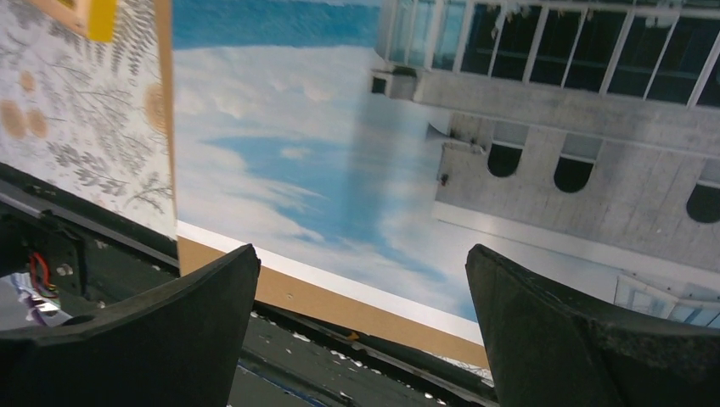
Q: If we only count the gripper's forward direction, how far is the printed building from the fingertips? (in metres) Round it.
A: 0.08 m
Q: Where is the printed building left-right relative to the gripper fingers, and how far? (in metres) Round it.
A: 0.10 m right
